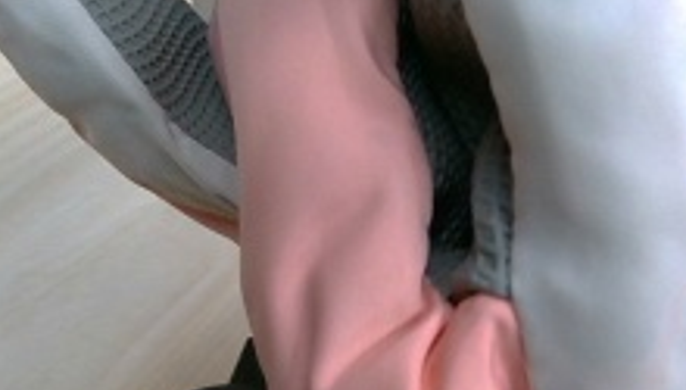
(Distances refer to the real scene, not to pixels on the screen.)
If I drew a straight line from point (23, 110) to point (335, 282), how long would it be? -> 8.1 in
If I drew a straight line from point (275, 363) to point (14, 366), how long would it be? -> 6.0 in
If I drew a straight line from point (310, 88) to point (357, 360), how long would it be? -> 1.1 in
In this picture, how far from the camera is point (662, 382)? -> 2.4 in
